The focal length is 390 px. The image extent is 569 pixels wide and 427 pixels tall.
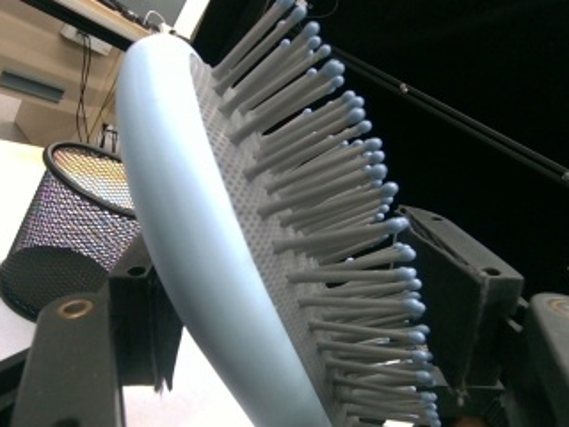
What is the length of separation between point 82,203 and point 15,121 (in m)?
2.055

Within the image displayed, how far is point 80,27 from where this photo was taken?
0.983 m

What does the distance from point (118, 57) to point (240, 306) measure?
1.604 metres

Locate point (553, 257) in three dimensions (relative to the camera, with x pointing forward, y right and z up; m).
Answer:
(1.064, 0.702, -0.114)

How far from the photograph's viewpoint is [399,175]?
122.9 cm

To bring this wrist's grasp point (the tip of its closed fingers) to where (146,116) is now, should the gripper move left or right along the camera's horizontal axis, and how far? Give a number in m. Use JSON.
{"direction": "left", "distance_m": 0.026}

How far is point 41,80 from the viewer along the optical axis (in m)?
1.292

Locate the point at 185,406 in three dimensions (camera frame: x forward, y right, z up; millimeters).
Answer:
(249, -65, -127)

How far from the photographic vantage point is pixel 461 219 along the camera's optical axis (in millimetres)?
1149

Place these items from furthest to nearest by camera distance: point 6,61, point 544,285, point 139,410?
point 6,61
point 544,285
point 139,410

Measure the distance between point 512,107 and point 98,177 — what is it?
1155mm

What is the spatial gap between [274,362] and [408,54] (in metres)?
1.320

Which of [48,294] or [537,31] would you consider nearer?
[48,294]

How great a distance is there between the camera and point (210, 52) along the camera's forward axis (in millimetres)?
1391

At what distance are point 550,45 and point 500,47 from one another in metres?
0.112

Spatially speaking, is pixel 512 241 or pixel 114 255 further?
pixel 512 241

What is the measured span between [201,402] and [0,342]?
13.0cm

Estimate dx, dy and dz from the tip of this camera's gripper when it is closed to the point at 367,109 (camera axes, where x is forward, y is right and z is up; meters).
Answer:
(1.166, 0.265, 0.346)

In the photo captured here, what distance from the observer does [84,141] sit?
60.83 inches

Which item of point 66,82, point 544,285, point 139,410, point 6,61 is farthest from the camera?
point 66,82

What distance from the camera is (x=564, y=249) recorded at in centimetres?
105.4

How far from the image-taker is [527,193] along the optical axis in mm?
1077

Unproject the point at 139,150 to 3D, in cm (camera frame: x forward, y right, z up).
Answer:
(6.0, -2.3, 1.0)

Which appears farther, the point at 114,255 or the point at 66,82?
the point at 66,82

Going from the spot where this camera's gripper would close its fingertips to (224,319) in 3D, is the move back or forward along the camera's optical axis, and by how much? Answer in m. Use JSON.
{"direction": "back", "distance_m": 0.039}

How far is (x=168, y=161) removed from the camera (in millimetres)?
58

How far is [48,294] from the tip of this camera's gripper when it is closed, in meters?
0.193
